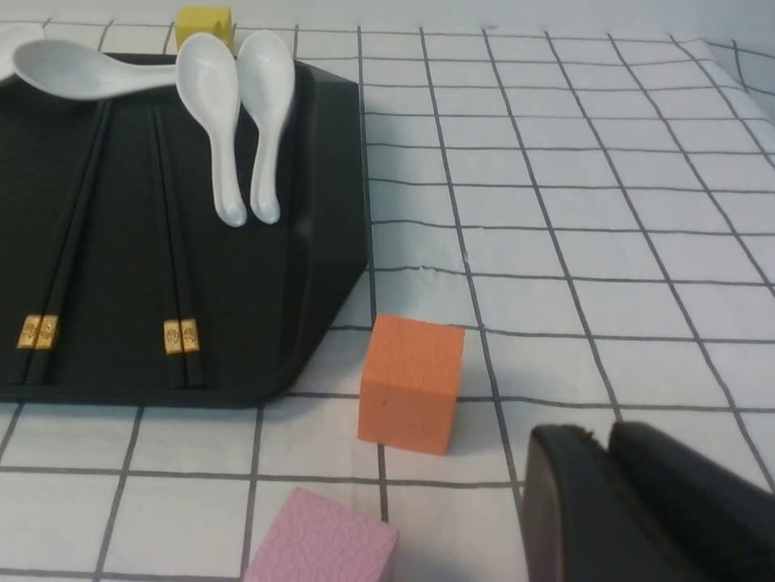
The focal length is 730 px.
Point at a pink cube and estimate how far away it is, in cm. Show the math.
Location: (322, 537)
Edge pixels: (264, 535), (398, 535)
Span in pixels = 398 - 264 = 134 px
Real span ≈ 3.8 cm
Distance = focal length · real span / span in pixels = 730 · 3.8 / 134 = 20.7 cm
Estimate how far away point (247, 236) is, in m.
0.35
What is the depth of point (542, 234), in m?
0.35
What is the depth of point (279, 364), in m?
0.29
